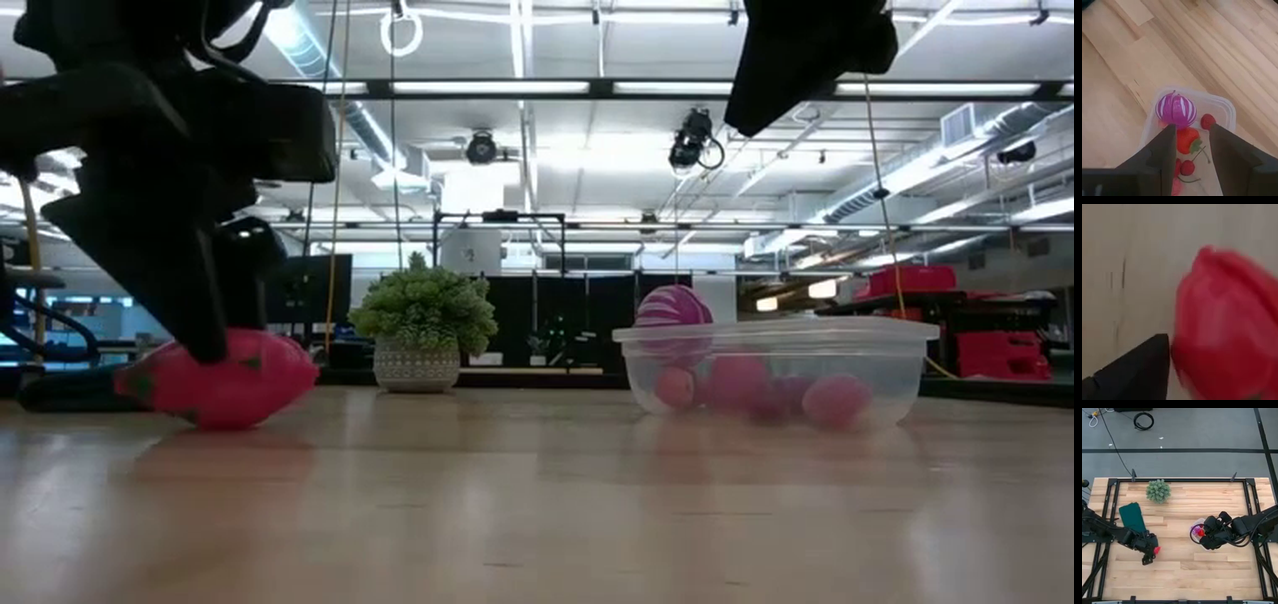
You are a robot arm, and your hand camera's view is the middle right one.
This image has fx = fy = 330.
Query: The red strawberry-like toy fruit at <1247, 369> — depth? Give it in centimeters. Leave out the unit.
Result: 9.4
Query: Point <1165, 378> — depth? Give it in centimeters. Leave out the unit.
Result: 10.3
Query: Point <1108, 222> — depth? Give it in centimeters. Leave out the unit.
Result: 14.0
Query: Point <1202, 281> — depth? Give it in centimeters. Leave out the unit.
Result: 10.4
Query: Point <1128, 340> — depth? Give it in centimeters. Leave out the unit.
Result: 13.8
Query: Point <1089, 331> — depth? Give it in centimeters. Leave out the unit.
Result: 13.8
Query: Quick check: how far is point <1165, 378> from the red strawberry-like toy fruit at <1247, 369>? Give it in centimeters. Leave out the unit.
Result: 2.5
Query: Point <1247, 303>: more than 5 centimeters from the lens or not? (Y/N)
Result: Y.
